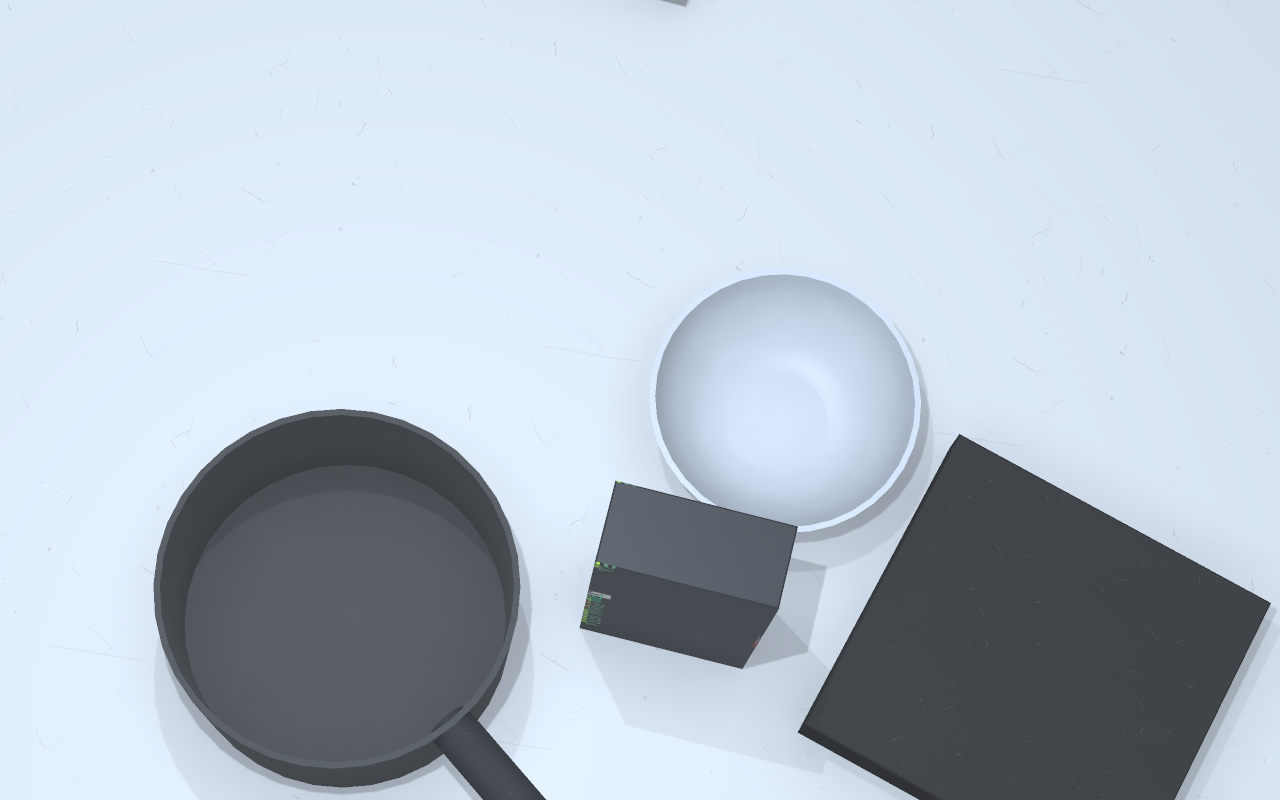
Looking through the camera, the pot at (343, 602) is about 137 cm away.
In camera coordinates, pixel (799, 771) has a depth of 137 cm.
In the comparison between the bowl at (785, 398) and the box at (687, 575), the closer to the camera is the box.
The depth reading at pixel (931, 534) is 137 cm.
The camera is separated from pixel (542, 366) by 141 cm.
